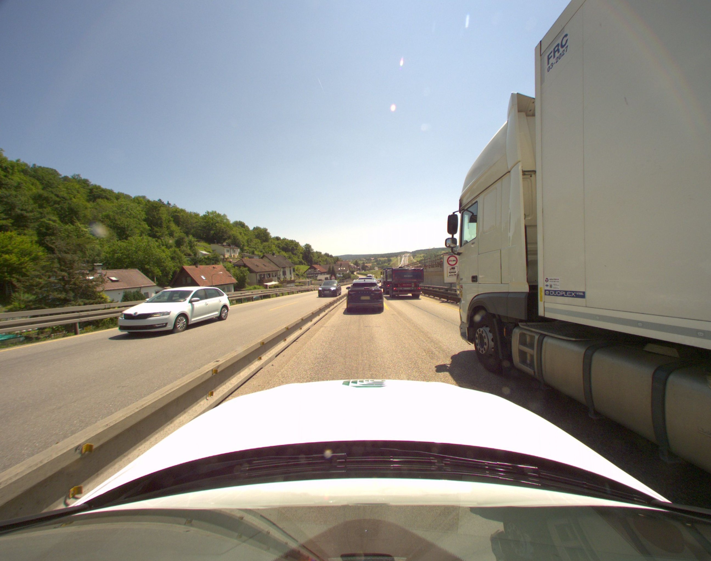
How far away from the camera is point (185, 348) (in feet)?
20.8

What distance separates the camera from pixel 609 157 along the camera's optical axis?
6.65 ft

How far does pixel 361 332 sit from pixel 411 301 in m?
11.5

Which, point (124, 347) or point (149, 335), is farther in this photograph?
point (149, 335)

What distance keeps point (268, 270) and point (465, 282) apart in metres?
77.5

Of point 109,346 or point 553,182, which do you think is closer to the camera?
point 553,182

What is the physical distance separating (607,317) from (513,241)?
159 cm

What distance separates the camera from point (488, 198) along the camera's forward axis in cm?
419

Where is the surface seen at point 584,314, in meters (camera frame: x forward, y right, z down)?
(2.28, 1.92, 0.30)

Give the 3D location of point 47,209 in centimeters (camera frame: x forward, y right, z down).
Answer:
(6236, -7329, -1597)

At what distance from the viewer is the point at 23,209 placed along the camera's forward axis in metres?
55.8

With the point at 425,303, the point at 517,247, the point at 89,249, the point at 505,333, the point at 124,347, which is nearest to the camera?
the point at 517,247

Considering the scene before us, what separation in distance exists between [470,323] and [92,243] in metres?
75.9

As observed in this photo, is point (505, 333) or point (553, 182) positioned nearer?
point (553, 182)

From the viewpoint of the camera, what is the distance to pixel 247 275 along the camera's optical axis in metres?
71.6

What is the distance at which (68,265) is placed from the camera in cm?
2902

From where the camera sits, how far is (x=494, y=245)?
3.97 m

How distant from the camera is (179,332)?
8.51 metres

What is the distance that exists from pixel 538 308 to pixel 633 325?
3.52ft

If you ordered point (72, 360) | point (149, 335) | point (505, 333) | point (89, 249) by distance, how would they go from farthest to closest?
point (89, 249), point (149, 335), point (72, 360), point (505, 333)

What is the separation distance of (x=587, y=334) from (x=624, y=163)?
1.59 metres

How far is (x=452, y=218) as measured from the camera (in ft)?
16.4

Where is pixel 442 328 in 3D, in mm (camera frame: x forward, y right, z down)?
(8117, 2500, 1507)
